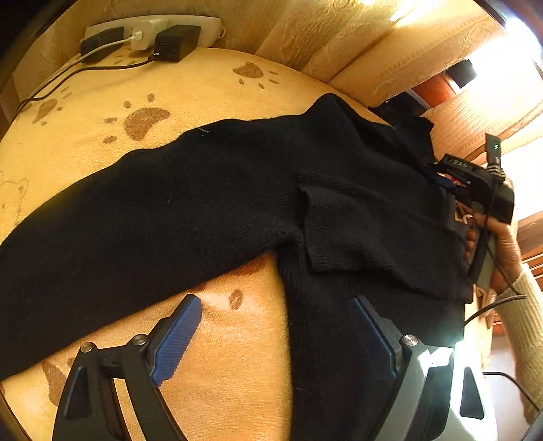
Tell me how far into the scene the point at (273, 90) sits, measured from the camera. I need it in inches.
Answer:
7 inches
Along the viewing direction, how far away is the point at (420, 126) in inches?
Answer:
9 inches
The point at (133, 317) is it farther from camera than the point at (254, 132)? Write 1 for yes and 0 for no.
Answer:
0
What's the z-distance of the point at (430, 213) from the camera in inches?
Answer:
9 inches
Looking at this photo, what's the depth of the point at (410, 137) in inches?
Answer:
9 inches
